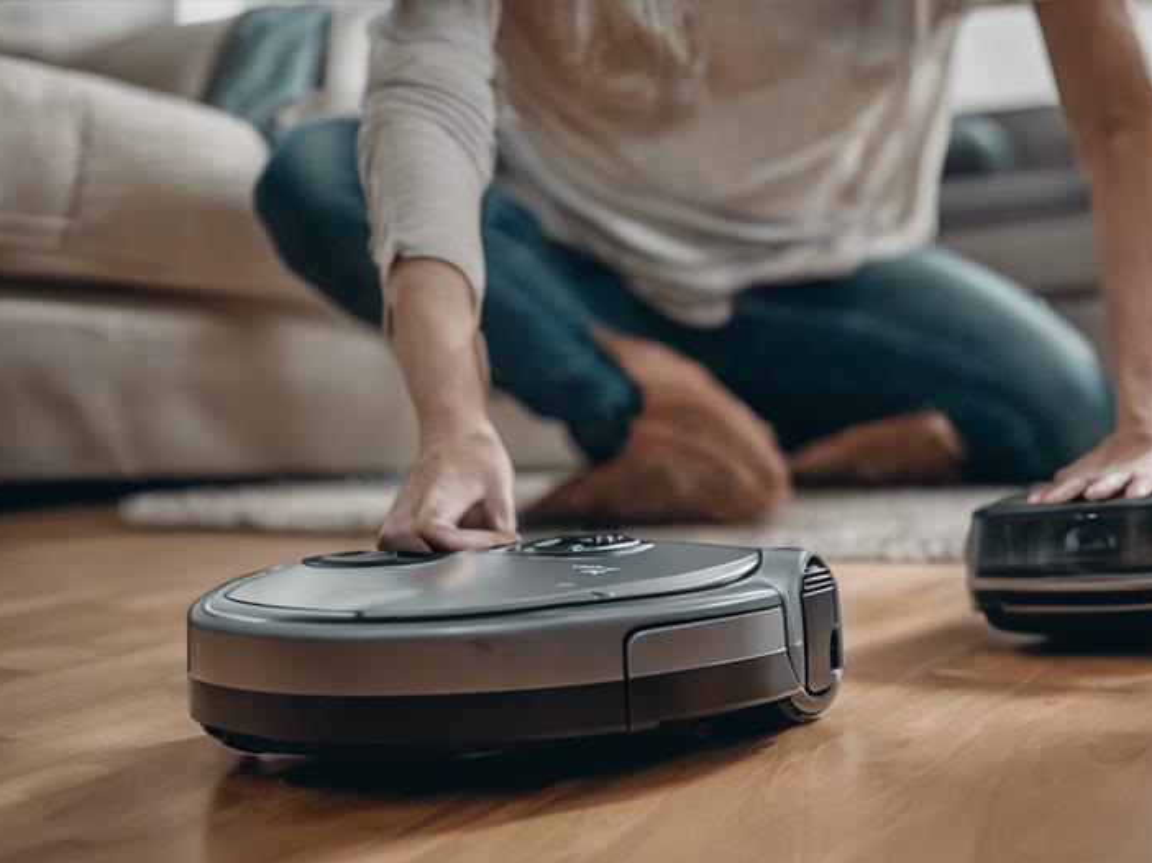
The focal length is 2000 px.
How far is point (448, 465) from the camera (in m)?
1.179
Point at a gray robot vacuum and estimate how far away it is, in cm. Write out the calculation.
Position in the image: (509, 643)
Edge pixels: (187, 668), (836, 624)
Size in the image = sqrt((836 - 187)**2 + (668 - 624)**2) = 650 px
Physical size ~ 31.0 cm
Distance = focal length * physical size / size in the image = 2000 * 31.0 / 650 = 95.4 cm
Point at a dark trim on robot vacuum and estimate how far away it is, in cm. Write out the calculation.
Position in the image: (481, 711)
Edge pixels: (204, 726), (798, 686)
Size in the image = sqrt((798 - 204)**2 + (726 - 686)**2) = 595 px
Physical size ~ 28.1 cm
Distance = focal length * physical size / size in the image = 2000 * 28.1 / 595 = 94.5 cm
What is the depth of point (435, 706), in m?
0.929
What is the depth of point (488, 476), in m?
1.183
